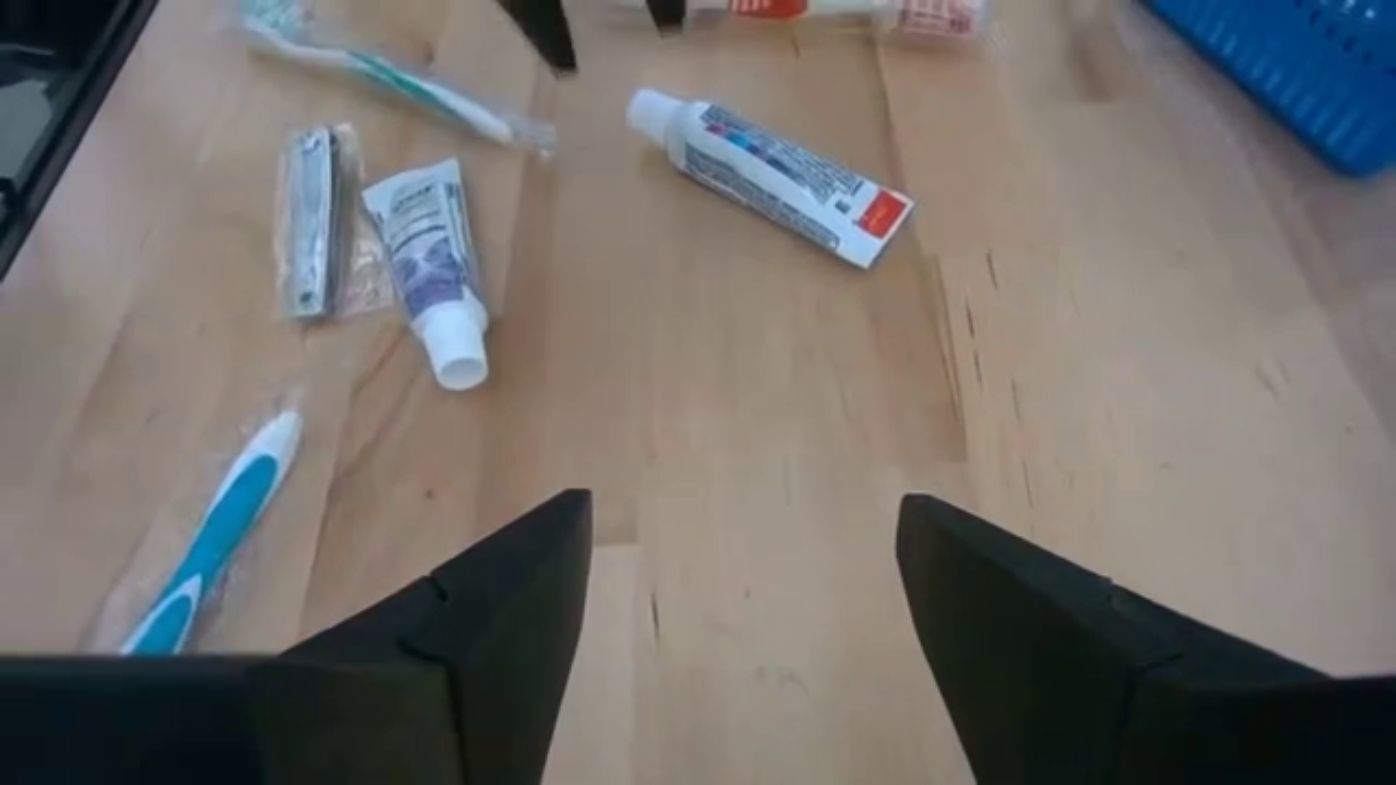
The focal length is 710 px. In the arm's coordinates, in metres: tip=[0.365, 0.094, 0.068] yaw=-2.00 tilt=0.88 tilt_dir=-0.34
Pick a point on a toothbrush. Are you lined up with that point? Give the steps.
Toothbrush: pixel (254, 478)
Spot straight below the gripper: (767, 629)
Error right in the picture ≈ -0.145 m
Error up in the picture ≈ 0.041 m
Picture right, in the arm's axes = (cos(yaw), sin(yaw)) = (cos(-2.00), sin(-2.00)) = (-0.416, -0.909)
Picture up, in the arm's axes = (-sin(yaw), cos(yaw)) = (0.909, -0.416)
Move = error right × picture right + error up × picture up = -0.145 × (-0.416, -0.909) + 0.041 × (0.909, -0.416) = (0.098, 0.115) m
Goal = tip + move = (0.365, 0.094) + (0.098, 0.115) = (0.463, 0.209) m
Distance to move = √(0.098² + 0.115²) = 0.151 m
Lined up (within 0.02 m)? 0.151 ≥ 0.02, so no
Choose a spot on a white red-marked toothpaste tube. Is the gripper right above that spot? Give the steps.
White red-marked toothpaste tube: pixel (821, 199)
Spot straight below the gripper: (767, 629)
Error right in the picture ≈ 0.024 m
Error up in the picture ≈ 0.133 m
Picture right, in the arm's axes = (cos(yaw), sin(yaw)) = (cos(-2.00), sin(-2.00)) = (-0.416, -0.909)
Picture up, in the arm's axes = (-sin(yaw), cos(yaw)) = (0.909, -0.416)
Move = error right × picture right + error up × picture up = 0.024 × (-0.416, -0.909) + 0.133 × (0.909, -0.416) = (0.111, -0.077) m
Goal = tip + move = (0.365, 0.094) + (0.111, -0.077) = (0.476, 0.017) m
Distance to move = √(0.111² + (-0.077)²) = 0.135 m
Lined up (within 0.02 m)? 0.135 ≥ 0.02, so no
